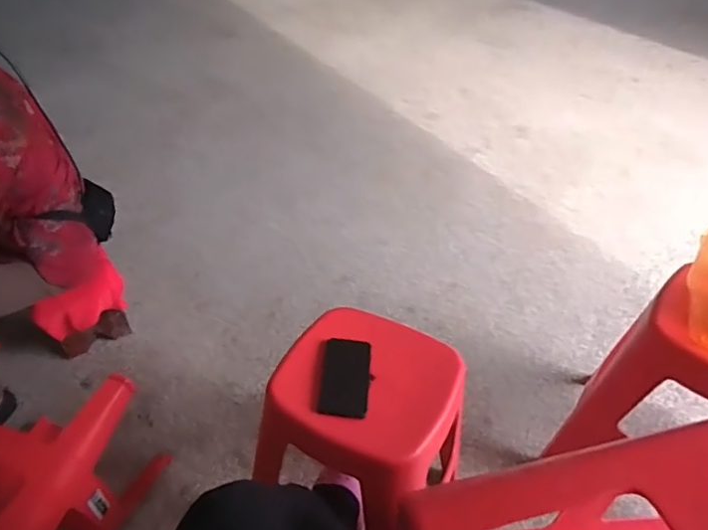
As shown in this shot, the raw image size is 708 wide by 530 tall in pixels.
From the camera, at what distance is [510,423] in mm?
1424

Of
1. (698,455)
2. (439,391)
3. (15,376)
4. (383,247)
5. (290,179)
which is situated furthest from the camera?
(290,179)

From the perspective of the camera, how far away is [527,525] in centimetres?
78.2

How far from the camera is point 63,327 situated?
135.9 cm

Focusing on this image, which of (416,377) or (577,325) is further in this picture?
(577,325)

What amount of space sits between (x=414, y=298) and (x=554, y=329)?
1.299ft

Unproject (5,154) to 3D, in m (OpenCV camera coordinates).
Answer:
(-0.746, -0.240, 1.110)

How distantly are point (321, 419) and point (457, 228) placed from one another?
123.9cm

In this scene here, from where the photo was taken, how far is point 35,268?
126.4 cm

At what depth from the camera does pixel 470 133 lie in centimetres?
250.6

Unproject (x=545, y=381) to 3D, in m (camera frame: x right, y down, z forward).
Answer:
(0.483, 0.306, 1.507)

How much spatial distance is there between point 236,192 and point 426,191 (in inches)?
27.95

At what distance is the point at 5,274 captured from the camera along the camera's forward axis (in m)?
1.225

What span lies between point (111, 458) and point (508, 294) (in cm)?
124.9

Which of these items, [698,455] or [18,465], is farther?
[18,465]

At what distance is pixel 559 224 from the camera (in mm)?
1983

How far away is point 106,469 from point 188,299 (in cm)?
60.1

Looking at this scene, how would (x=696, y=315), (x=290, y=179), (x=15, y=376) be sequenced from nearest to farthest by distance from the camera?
(x=696, y=315) → (x=15, y=376) → (x=290, y=179)

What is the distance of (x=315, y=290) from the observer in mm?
1766

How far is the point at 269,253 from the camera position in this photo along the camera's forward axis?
1884 millimetres

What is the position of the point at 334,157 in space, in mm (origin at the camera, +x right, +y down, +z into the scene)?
(-93, -439, 2360)

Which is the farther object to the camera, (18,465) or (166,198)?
(166,198)

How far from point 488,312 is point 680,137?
1315 mm
